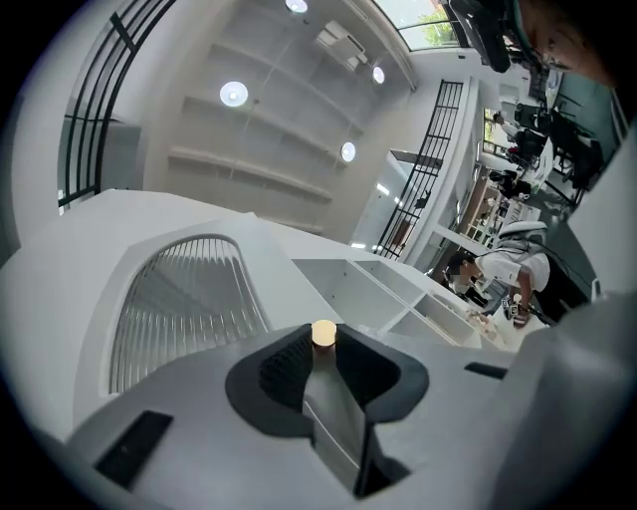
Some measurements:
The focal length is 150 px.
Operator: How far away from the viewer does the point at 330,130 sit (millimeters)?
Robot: 4216 mm
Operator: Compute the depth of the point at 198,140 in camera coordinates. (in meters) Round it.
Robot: 2.62 m
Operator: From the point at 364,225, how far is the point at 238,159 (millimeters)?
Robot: 5010 mm
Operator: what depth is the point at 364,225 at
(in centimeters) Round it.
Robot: 599 cm
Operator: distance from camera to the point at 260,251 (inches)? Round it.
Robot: 7 in
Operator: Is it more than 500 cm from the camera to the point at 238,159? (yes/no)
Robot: No
